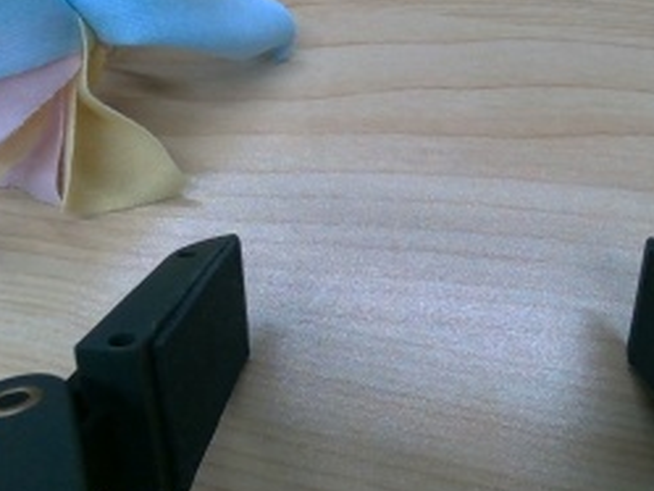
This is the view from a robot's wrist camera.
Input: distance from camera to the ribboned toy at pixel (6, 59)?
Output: Its depth is about 10.3 centimeters.
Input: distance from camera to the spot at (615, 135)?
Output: Its depth is about 12.0 centimeters.
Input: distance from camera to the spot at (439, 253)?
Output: Its depth is about 11.0 centimeters.
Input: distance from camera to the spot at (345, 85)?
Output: Its depth is about 13.4 centimeters.
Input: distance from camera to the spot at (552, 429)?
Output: Its depth is about 9.2 centimeters.
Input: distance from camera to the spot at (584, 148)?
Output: Its depth is about 11.9 centimeters.
